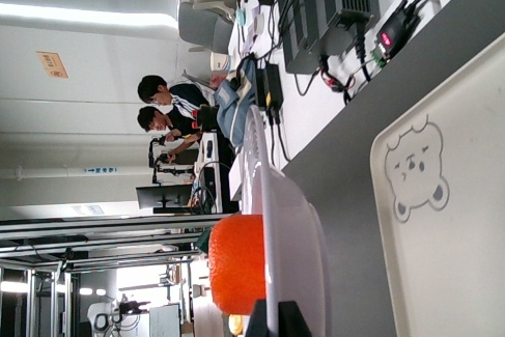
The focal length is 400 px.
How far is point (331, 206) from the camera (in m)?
0.662
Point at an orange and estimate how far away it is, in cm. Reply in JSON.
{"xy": [236, 258], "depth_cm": 19.2}
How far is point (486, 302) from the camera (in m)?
0.343
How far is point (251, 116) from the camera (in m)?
0.222
